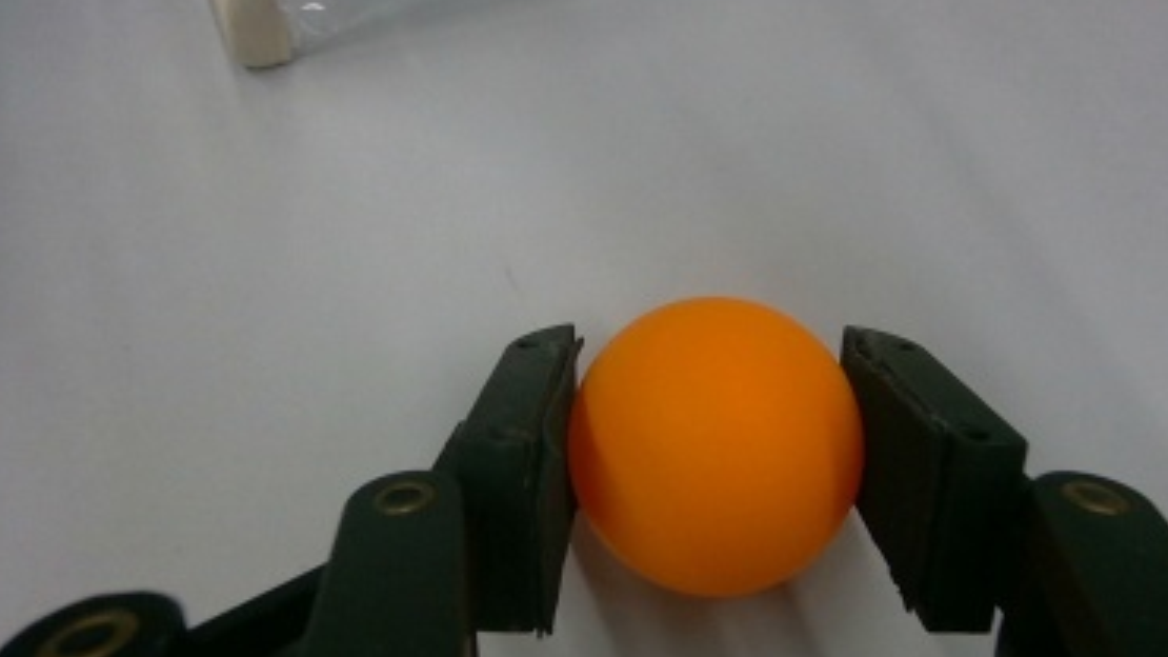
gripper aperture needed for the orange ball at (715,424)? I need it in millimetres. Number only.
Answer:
32
